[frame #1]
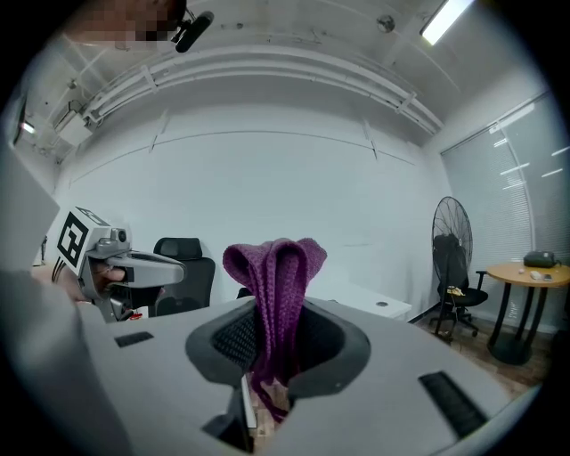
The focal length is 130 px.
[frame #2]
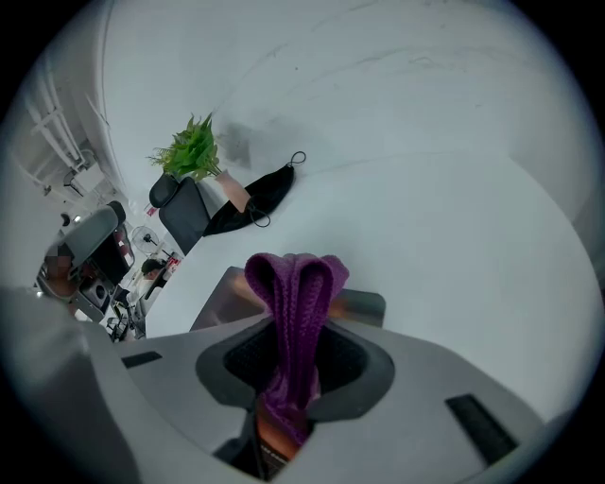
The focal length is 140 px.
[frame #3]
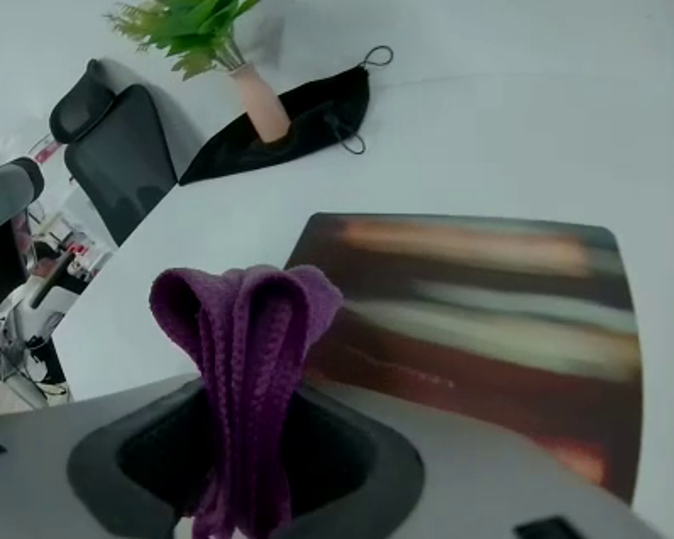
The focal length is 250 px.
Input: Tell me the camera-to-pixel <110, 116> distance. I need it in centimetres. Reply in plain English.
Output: The camera is 48.1 cm from pixel <110, 116>.
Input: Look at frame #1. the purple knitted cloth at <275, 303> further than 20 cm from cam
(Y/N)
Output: N
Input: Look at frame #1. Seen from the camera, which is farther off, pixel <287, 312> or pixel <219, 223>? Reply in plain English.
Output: Looks like pixel <219, 223>.
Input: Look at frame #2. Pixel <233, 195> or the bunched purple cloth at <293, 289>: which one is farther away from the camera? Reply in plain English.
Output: Pixel <233, 195>.
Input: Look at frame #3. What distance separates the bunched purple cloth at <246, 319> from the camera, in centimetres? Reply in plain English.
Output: It's roughly 8.3 cm from the lens.
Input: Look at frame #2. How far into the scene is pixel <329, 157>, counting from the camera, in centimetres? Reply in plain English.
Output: About 32.9 cm.
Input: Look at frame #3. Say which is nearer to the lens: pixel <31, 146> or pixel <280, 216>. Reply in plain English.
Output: Pretty sure it's pixel <280, 216>.
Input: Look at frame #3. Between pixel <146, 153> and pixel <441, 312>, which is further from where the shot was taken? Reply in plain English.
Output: Pixel <146, 153> is farther.
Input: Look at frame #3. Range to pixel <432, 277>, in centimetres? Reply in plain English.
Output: Its depth is about 17.1 cm.
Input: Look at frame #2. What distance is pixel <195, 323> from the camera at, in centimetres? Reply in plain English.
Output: Roughly 18.4 cm.
